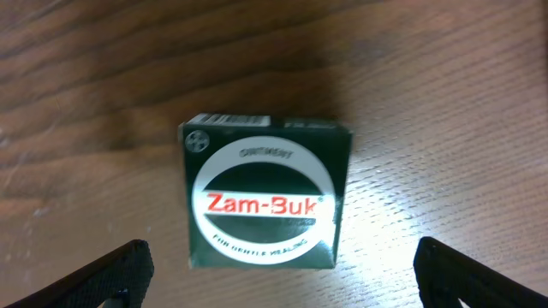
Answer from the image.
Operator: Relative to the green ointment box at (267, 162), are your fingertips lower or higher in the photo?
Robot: Lower.
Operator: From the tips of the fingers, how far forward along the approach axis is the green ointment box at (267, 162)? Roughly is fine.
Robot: 2 centimetres.
